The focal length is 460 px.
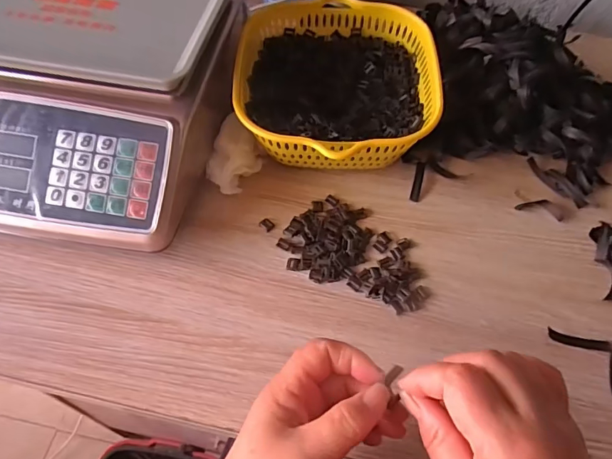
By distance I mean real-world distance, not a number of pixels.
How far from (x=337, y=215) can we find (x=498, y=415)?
0.259m

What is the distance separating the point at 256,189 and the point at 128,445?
2.192ft

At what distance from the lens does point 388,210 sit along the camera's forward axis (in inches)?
17.91

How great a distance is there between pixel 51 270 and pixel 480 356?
0.367 metres

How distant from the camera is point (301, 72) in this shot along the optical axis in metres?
0.494

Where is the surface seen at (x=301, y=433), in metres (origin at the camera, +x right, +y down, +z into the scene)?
(-0.003, 0.113, 0.250)

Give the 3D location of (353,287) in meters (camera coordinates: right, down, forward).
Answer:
(0.042, 0.052, 0.406)

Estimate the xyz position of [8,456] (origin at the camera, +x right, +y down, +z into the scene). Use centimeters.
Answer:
(-67.0, 51.2, 101.5)

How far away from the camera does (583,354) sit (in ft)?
1.239

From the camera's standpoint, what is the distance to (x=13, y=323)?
0.381 m

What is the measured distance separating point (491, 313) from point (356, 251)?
129 mm

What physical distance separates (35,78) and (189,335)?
0.870 feet

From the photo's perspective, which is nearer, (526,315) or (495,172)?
(526,315)

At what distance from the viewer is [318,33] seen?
1.671 feet

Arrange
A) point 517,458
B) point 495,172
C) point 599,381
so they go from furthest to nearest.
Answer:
1. point 495,172
2. point 599,381
3. point 517,458

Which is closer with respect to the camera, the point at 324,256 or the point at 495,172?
the point at 324,256

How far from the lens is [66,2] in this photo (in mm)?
454

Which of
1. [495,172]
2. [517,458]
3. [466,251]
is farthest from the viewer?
[495,172]

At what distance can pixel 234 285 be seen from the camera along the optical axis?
40.8 cm

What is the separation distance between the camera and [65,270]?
413 millimetres

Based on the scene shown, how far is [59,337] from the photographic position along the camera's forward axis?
373mm

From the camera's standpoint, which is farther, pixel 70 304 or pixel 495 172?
pixel 495 172

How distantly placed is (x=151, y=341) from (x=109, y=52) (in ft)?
0.846
